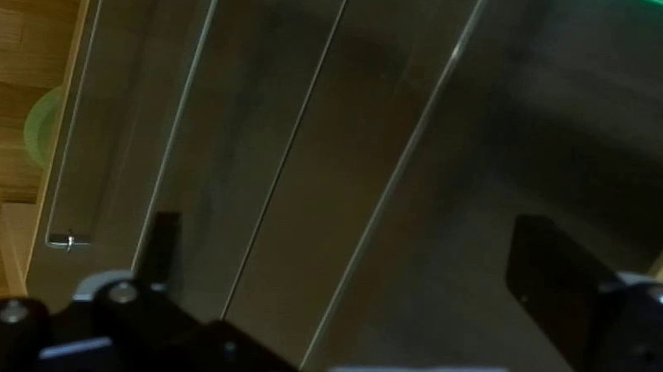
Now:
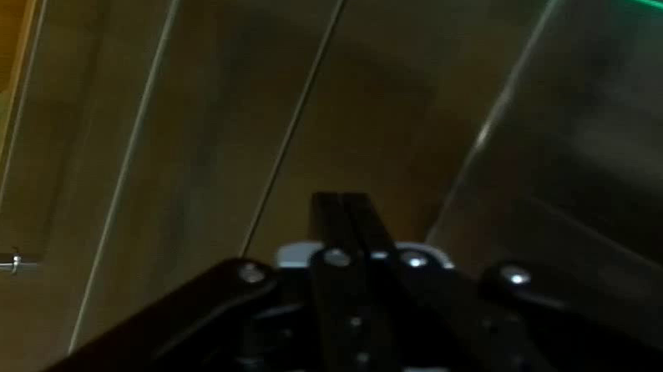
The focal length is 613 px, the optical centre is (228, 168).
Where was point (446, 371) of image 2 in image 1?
on the gripper
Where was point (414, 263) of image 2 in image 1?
on the gripper
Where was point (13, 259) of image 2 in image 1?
[68, 239]
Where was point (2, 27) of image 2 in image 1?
[54, 31]
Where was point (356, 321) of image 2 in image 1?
on the gripper
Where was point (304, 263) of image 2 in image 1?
on the gripper
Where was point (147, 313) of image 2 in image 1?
on the gripper
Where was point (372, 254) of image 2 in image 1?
on the gripper
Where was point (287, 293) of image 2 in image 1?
on the gripper
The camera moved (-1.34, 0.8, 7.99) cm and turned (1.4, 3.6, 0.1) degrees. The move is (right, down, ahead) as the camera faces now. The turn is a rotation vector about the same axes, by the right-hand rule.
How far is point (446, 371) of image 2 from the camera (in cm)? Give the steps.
Match in image 1: it moves with the camera, so can't triangulate
Depth ≈ 9.8 cm
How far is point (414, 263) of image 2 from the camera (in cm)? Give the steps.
Match in image 1: it moves with the camera, so can't triangulate
Depth ≈ 12.6 cm
